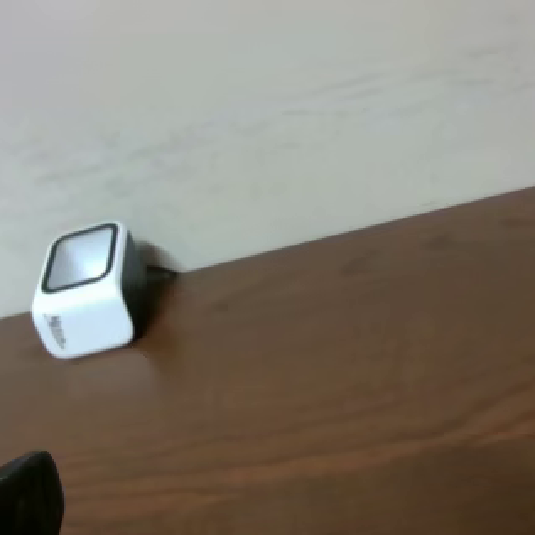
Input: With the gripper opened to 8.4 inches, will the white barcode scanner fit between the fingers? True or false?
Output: true
